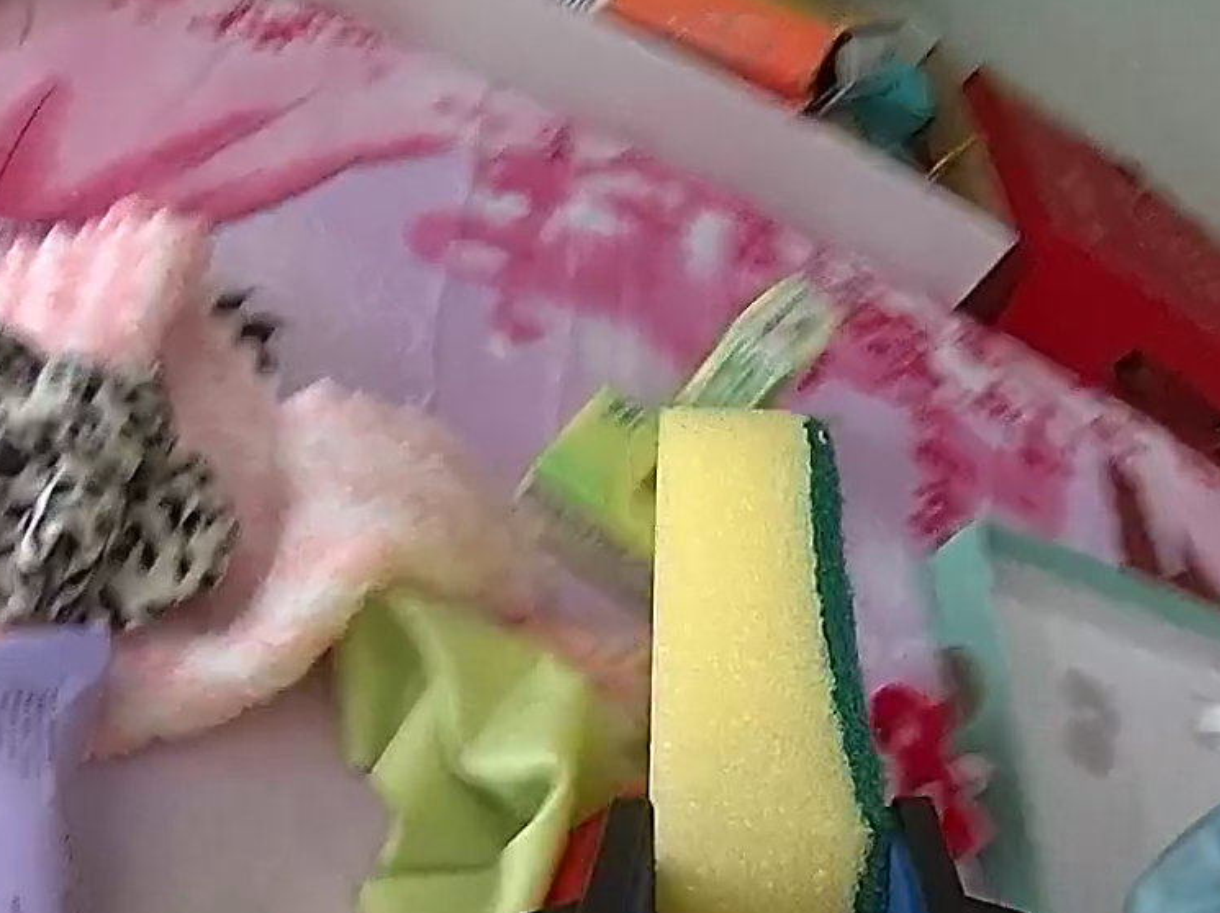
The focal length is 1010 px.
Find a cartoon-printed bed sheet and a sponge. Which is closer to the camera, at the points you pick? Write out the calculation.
Cartoon-printed bed sheet: at (487, 283), depth ≈ 31.7 cm
Sponge: at (760, 748), depth ≈ 12.7 cm
Compare the depths: 12.7 < 31.7
Answer: sponge
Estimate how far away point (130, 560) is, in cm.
16.6
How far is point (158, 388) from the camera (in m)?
0.173
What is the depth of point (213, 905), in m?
0.169
